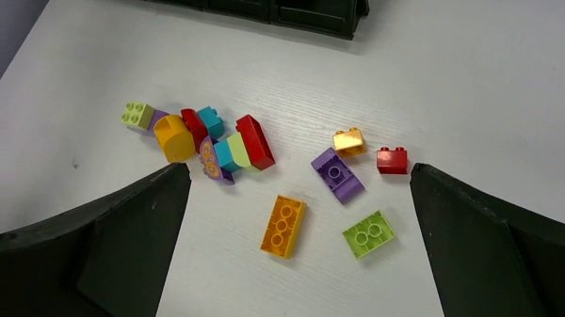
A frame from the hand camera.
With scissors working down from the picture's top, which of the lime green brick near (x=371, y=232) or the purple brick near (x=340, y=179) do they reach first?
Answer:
the purple brick
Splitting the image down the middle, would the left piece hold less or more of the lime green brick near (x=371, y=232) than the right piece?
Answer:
less
